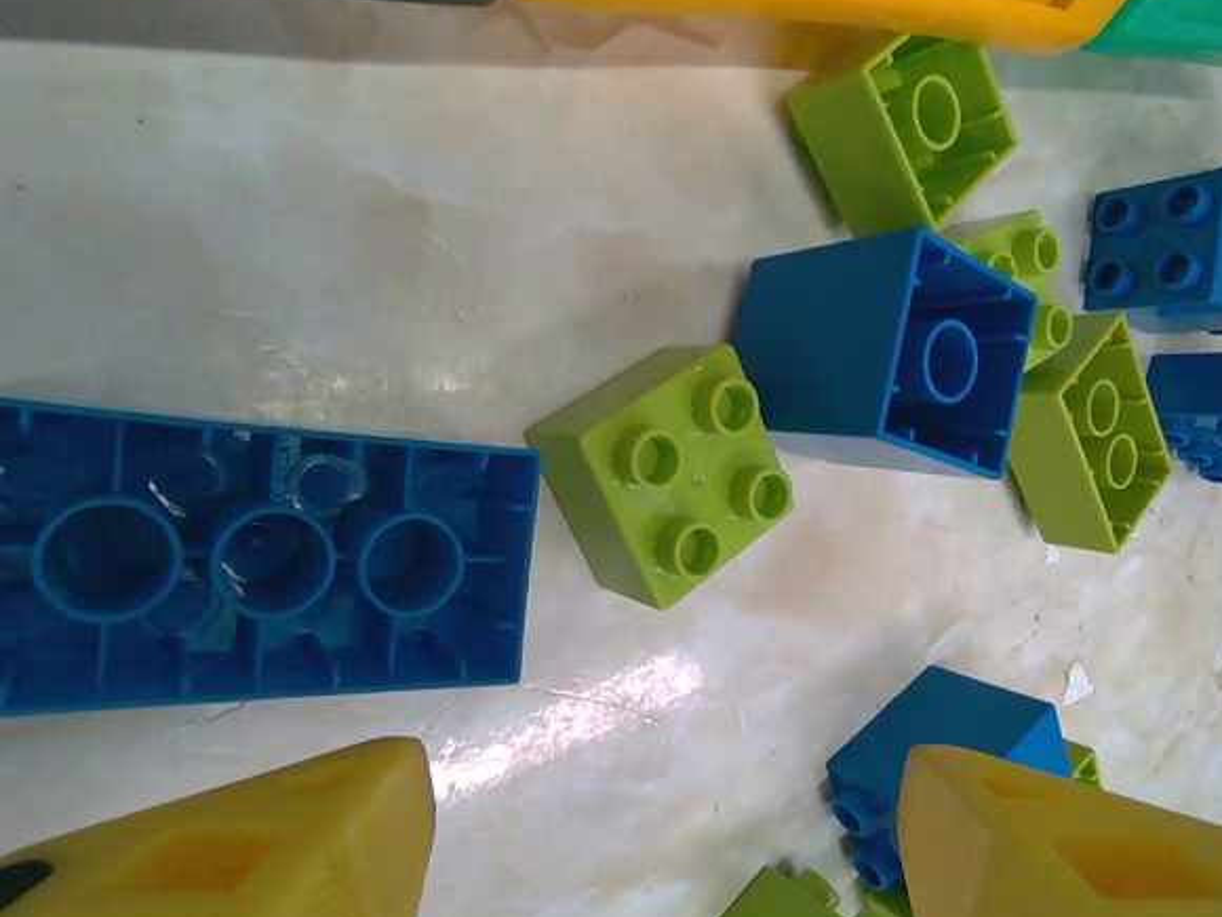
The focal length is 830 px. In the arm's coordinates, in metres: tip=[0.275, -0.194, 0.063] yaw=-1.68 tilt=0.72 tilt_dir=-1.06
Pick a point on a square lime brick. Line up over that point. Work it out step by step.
Square lime brick: at (664, 475)
Where the gripper would land: (488, 674)
Gap right in the image ~ 0.018 m
Gap up in the image ~ 0.033 m
Image right, in the arm's axes = (cos(yaw), sin(yaw)) = (cos(-1.68), sin(-1.68)) = (-0.109, -0.994)
Image up, in the arm's axes = (-sin(yaw), cos(yaw)) = (0.994, -0.109)
Move = gap right * image right + gap up * image up = 0.018 * (-0.109, -0.994) + 0.033 * (0.994, -0.109) = (0.031, -0.021) m
Goal = tip + move = (0.275, -0.194) + (0.031, -0.021) = (0.306, -0.215) m
Distance to move = sqrt(0.031**2 + (-0.021)**2) = 0.037 m
Lined up already (within 0.02 m)? 0.037 >= 0.02, so no
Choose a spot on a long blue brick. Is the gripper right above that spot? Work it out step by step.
Long blue brick: at (253, 547)
Where the gripper would land: (488, 674)
Gap right in the image ~ -0.037 m
Gap up in the image ~ 0.026 m
Image right, in the arm's axes = (cos(yaw), sin(yaw)) = (cos(-1.68), sin(-1.68)) = (-0.109, -0.994)
Image up, in the arm's axes = (-sin(yaw), cos(yaw)) = (0.994, -0.109)
Move = gap right * image right + gap up * image up = -0.037 * (-0.109, -0.994) + 0.026 * (0.994, -0.109) = (0.030, 0.034) m
Goal = tip + move = (0.275, -0.194) + (0.030, 0.034) = (0.305, -0.160) m
Distance to move = sqrt(0.030**2 + 0.034**2) = 0.045 m
Lined up (within 0.02 m)? 0.045 >= 0.02, so no
